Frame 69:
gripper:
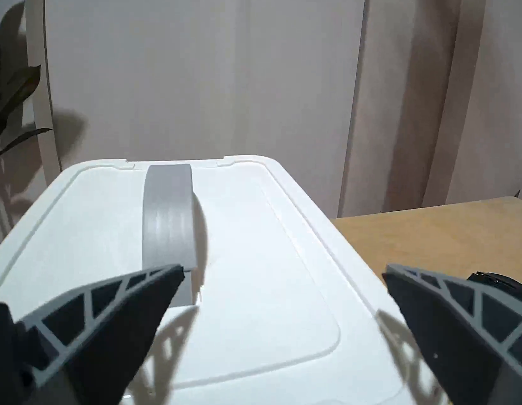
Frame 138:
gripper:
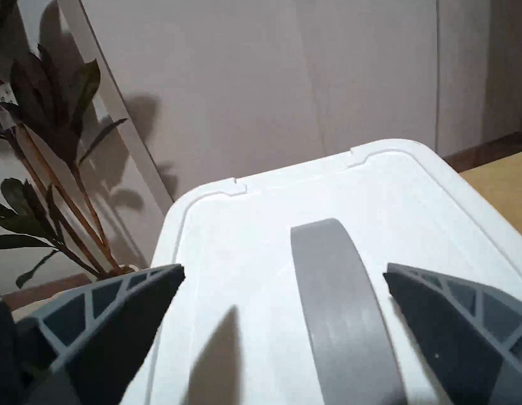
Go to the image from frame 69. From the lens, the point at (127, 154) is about 1.38 meters away.
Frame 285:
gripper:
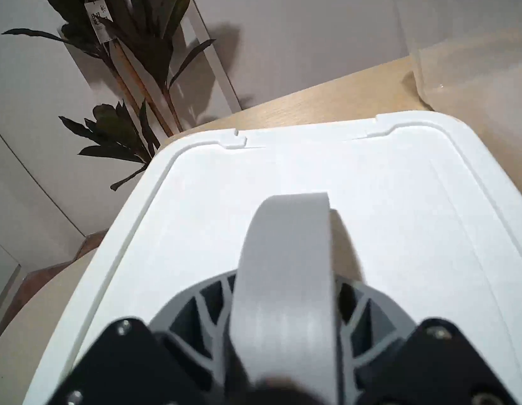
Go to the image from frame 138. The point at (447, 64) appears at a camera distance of 1.35 meters.
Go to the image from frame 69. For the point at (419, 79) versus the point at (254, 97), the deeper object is the point at (419, 79).
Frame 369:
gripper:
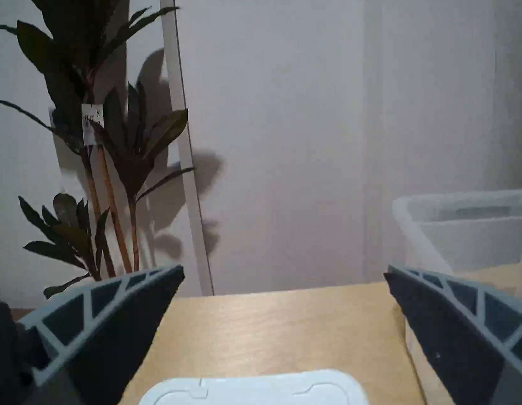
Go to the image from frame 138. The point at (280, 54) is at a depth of 1.23 meters.
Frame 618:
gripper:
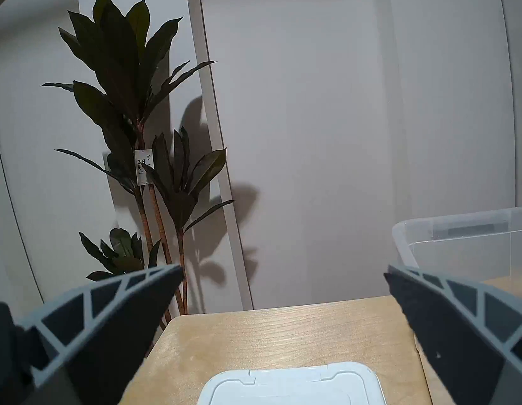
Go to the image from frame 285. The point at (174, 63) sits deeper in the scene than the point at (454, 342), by 1.09 meters.
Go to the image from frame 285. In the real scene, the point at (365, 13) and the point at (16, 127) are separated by 1.84 meters, point to point.
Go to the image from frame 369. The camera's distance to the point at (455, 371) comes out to 0.07 meters.
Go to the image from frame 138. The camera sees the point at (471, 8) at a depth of 1.20 meters.
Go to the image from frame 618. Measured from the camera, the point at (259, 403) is 0.34 meters away.
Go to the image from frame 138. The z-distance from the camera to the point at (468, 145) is 1.64 meters.
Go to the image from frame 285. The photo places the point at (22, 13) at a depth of 1.15 meters.
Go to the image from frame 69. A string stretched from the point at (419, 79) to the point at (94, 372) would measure 2.00 meters.
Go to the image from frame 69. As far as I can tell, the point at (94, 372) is 0.07 meters from the camera.
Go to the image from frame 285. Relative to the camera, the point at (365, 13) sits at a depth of 1.17 meters.
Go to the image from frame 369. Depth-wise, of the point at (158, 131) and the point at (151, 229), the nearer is the point at (158, 131).
